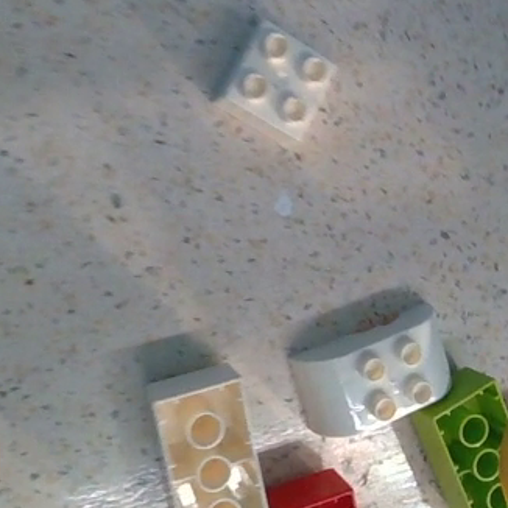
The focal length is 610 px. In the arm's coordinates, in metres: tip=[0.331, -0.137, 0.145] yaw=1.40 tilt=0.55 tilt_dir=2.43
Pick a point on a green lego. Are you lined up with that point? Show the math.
Green lego: pixel (460, 429)
Going straight down, the gripper lands at: (138, 307)
Gap right in the picture ≈ 0.121 m
Gap up in the picture ≈ -0.049 m
Picture right, in the arm's axes = (cos(yaw), sin(yaw)) = (cos(1.40), sin(1.40)) = (0.170, 0.985)
Picture up, in the arm's axes = (-sin(yaw), cos(yaw)) = (-0.985, 0.170)
Move = gap right × picture right + gap up × picture up = 0.121 × (0.170, 0.985) + (-0.049) × (-0.985, 0.170) = (0.069, 0.111) m
New position = tip + move = (0.331, -0.137) + (0.069, 0.111) = (0.400, -0.026) m
Length of the move = √(0.069² + 0.111²) = 0.131 m
Lined up (within 0.02 m)? 0.131 ≥ 0.02, so no
